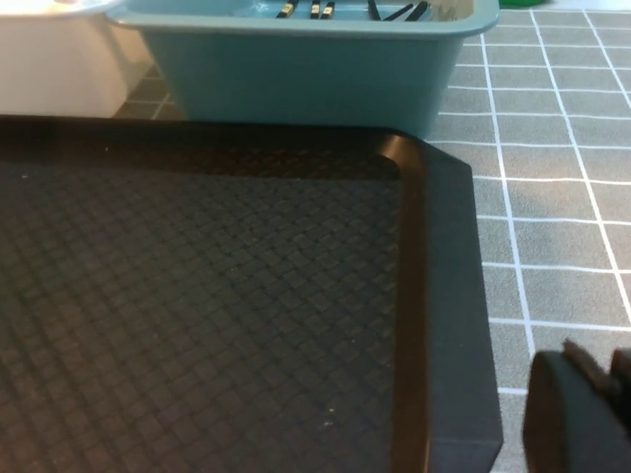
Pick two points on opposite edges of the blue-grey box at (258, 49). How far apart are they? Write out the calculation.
Actual size ≈ 18.2 cm
Endpoints: (148, 49), (460, 49)
Apparent size = 460 − 148 = 312 px
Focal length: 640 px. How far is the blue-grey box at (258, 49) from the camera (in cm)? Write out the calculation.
Depth = focal length × actual size ÷ apparent size = 640 × 18.2 ÷ 312 = 37.3 cm
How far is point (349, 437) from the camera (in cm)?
26.2
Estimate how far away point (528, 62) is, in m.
0.541
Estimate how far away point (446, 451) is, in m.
0.229
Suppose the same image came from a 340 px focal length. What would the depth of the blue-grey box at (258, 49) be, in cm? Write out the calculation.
Depth = focal length × actual size ÷ apparent size = 340 × 18.2 ÷ 312 = 19.8 cm
